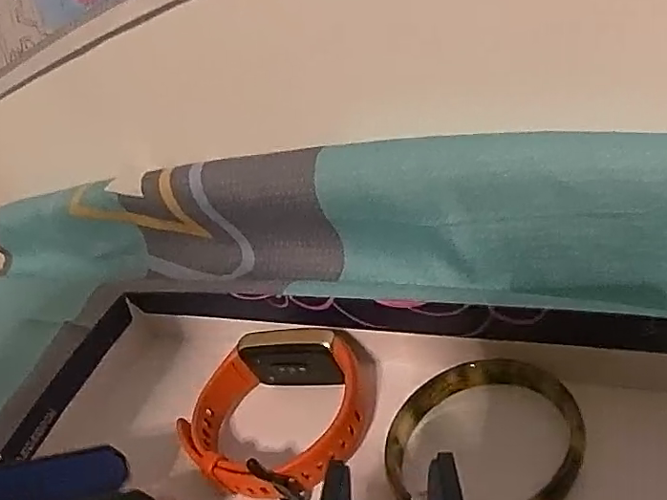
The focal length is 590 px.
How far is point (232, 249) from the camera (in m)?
0.336
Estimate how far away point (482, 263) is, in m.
0.255
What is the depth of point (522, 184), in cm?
22.4
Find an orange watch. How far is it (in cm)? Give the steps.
Position in the image: (288, 356)
Opposite edges: (225, 490), (343, 333)
Size in the image = sqrt((343 - 225)^2 + (490 - 333)^2) = 196 px
Actual size ≈ 6.7 cm
Distance = focal length * actual size / size in the image = 590 * 6.7 / 196 = 20.2 cm
